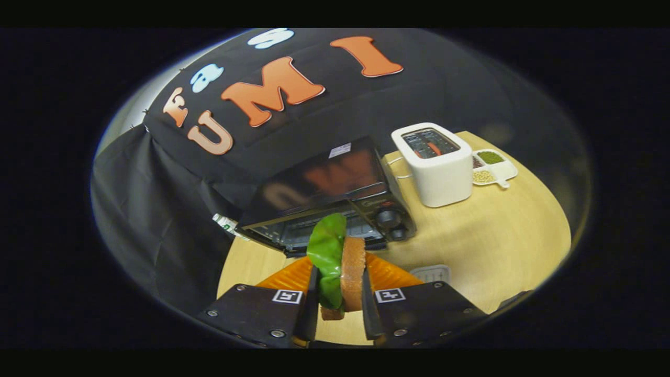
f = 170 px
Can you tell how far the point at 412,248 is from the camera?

0.298 m

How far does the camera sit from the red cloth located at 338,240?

Not in the image

